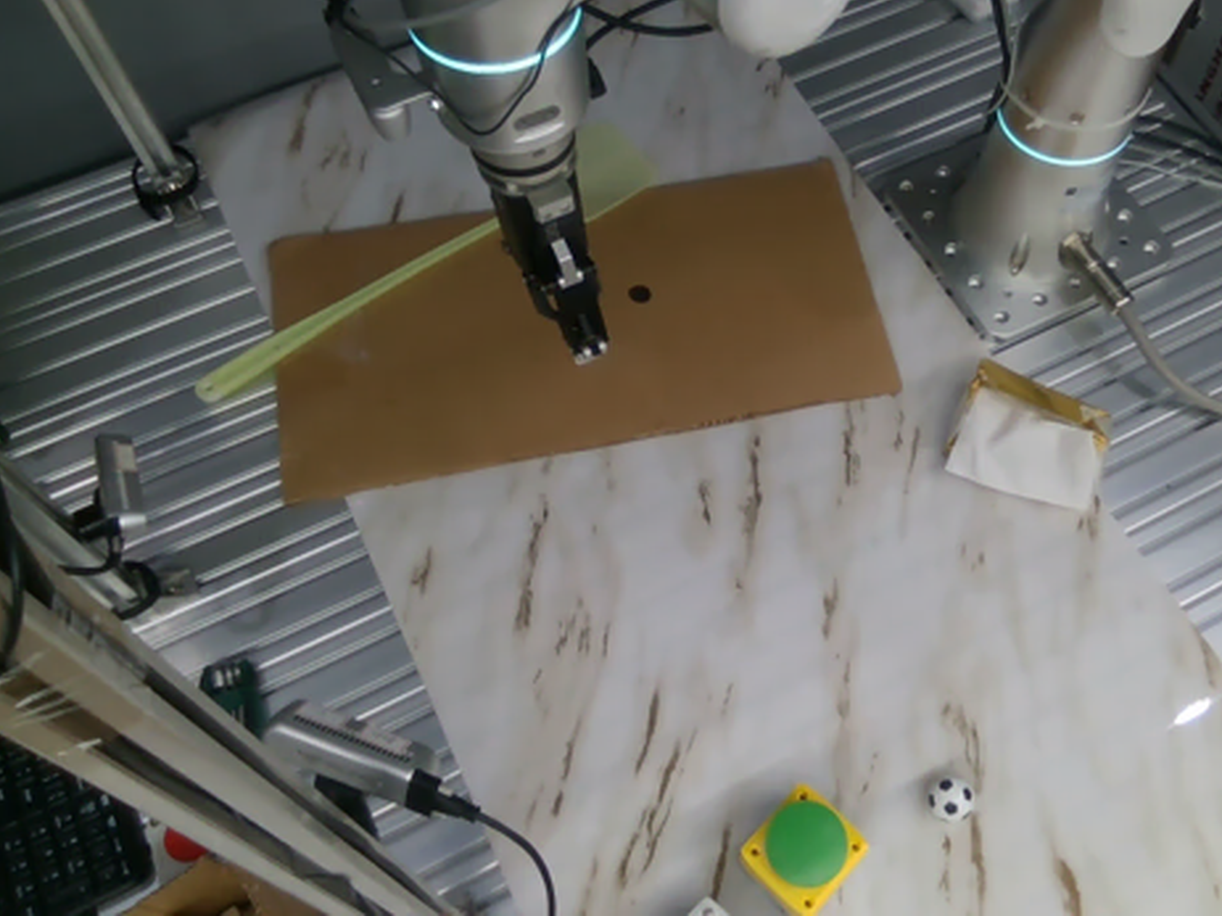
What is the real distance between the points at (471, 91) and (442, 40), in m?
0.04
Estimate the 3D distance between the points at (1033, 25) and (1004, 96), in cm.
8.3
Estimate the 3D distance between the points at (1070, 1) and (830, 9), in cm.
37.4
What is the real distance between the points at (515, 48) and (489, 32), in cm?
2.0
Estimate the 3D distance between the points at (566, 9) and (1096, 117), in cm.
53.2
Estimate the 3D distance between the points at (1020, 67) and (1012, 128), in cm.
6.3
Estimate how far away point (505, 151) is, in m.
0.75
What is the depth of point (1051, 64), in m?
1.00
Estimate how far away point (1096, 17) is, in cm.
94.1
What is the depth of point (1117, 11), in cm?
92.3
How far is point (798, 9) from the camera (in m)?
0.64
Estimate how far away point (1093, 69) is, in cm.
99.0
